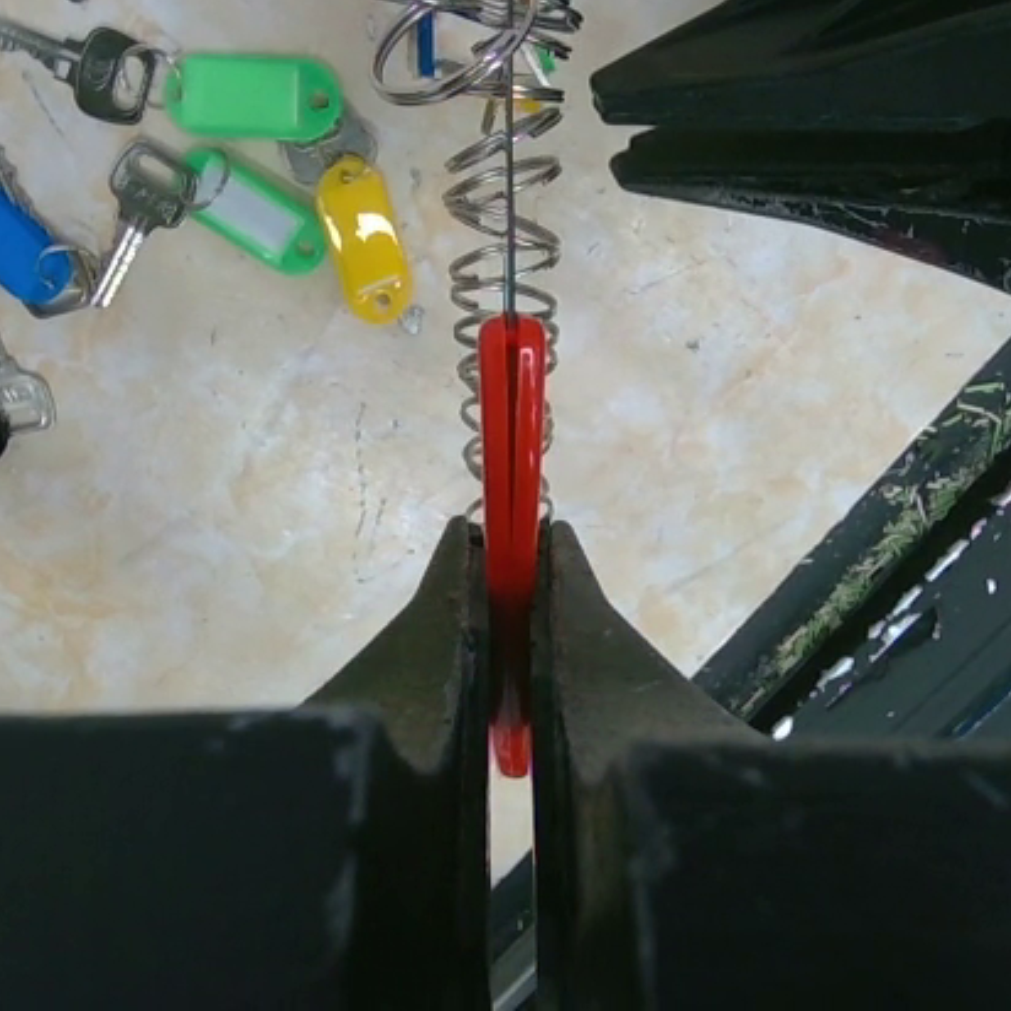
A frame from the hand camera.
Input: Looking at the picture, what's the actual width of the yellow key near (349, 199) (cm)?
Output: 2 centimetres
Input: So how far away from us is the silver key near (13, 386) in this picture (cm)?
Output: 30 centimetres
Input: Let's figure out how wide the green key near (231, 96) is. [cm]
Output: 2 centimetres
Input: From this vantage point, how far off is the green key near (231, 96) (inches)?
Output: 10 inches
